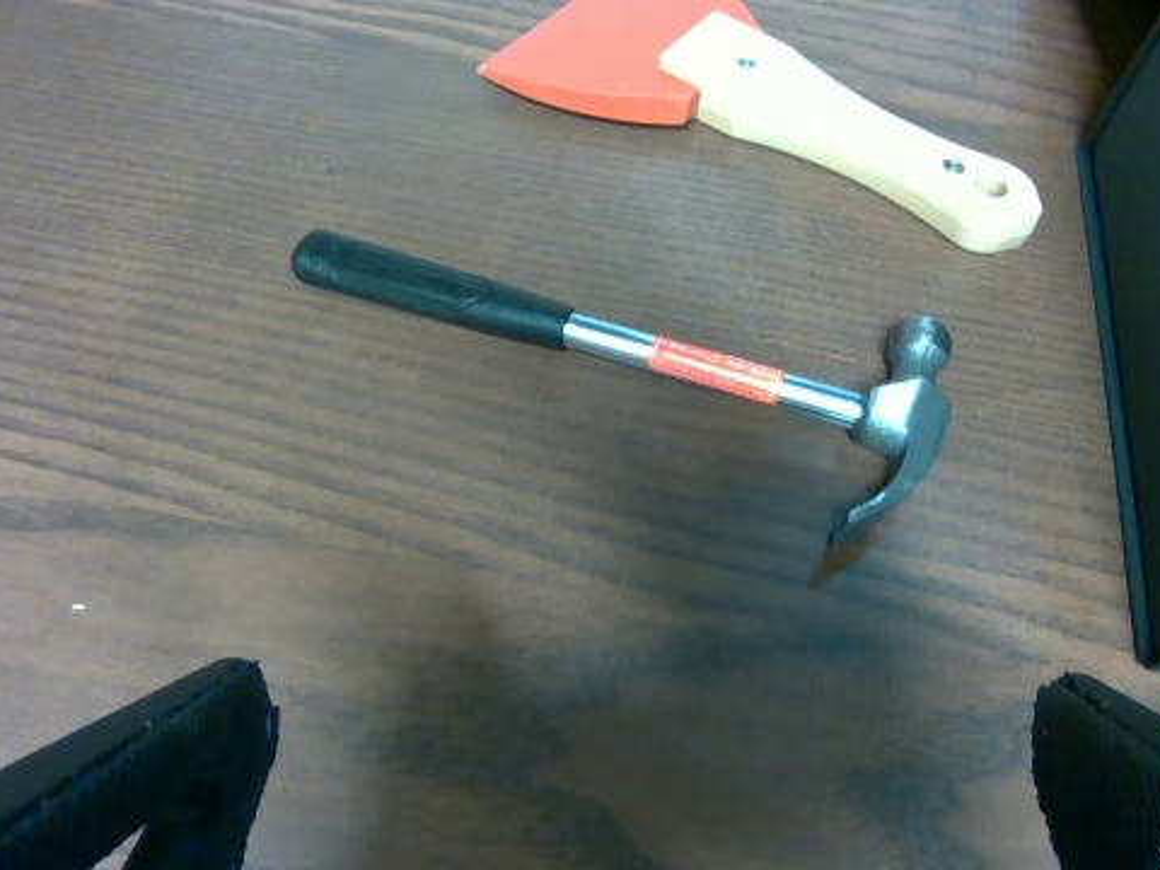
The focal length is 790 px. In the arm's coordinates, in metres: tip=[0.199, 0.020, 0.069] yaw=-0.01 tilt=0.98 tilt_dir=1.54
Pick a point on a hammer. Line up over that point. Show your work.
Hammer: pixel (897, 419)
Going straight down, the gripper lands at: (638, 786)
Error right in the image ≈ 0.062 m
Error up in the image ≈ 0.083 m
Image right, in the arm's axes = (cos(yaw), sin(yaw)) = (cos(-0.01), sin(-0.01)) = (1.000, -0.010)
Image up, in the arm's axes = (-sin(yaw), cos(yaw)) = (0.010, 1.000)
Move = error right * image right + error up * image up = 0.062 * (1.000, -0.010) + 0.083 * (0.010, 1.000) = (0.063, 0.082) m
Target = tip + move = (0.199, 0.020) + (0.063, 0.082) = (0.262, 0.102) m
Length of the move = sqrt(0.063^2 + 0.082^2) = 0.103 m
Lined up to begin with (within 0.02 m)? 0.103 >= 0.02, so no
